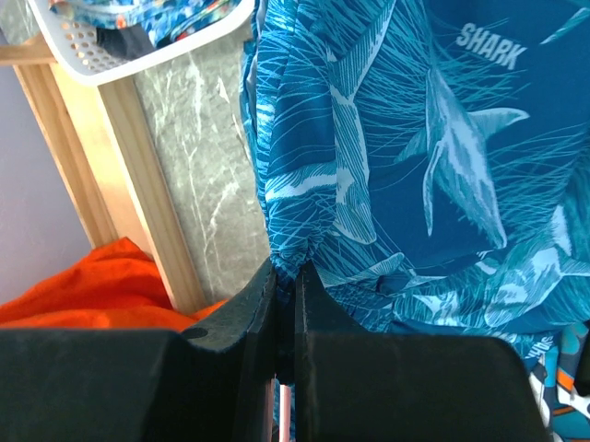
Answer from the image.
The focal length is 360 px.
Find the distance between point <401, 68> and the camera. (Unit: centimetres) 16.6
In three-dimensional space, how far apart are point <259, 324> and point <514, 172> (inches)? 6.9
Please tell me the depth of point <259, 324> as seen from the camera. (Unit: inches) 3.1
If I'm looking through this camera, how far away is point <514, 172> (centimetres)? 19.3
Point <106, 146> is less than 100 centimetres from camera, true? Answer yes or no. yes
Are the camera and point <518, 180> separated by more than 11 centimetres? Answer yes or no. yes
